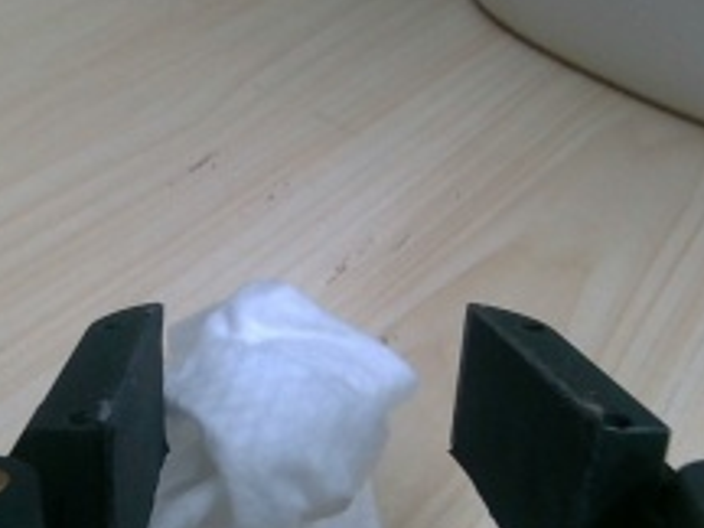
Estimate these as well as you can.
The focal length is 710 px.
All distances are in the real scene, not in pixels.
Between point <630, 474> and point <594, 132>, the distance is 7.5 inches.
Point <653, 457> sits 2.9 inches from the camera.
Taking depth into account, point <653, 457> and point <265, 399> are 1.8 inches apart.
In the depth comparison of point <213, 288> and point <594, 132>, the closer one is point <213, 288>.
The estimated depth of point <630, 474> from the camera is 2.9 inches.
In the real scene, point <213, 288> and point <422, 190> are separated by 2.8 inches, point to point.
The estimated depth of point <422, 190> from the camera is 8.5 inches.
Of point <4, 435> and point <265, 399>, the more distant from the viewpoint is point <4, 435>.
